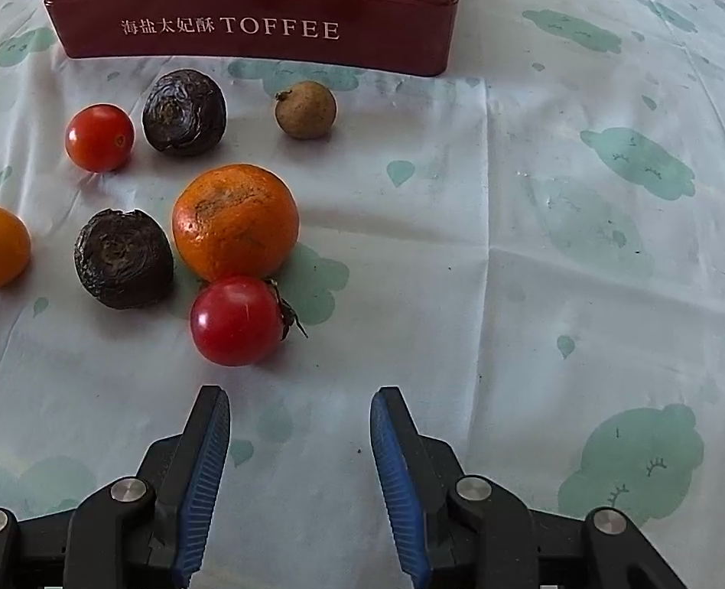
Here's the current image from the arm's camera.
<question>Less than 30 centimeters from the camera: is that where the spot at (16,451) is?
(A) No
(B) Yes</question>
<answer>(B)</answer>
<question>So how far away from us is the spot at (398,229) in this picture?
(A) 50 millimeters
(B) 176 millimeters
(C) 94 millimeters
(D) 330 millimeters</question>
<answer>(B)</answer>
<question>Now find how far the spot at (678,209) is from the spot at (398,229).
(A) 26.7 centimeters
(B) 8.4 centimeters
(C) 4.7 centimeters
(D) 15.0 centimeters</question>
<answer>(D)</answer>
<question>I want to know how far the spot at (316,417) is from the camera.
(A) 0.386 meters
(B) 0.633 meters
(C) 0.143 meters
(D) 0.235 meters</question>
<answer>(C)</answer>
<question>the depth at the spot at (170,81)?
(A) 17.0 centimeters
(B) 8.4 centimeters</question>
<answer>(A)</answer>
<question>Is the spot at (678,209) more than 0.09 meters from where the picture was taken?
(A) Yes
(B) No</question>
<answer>(A)</answer>
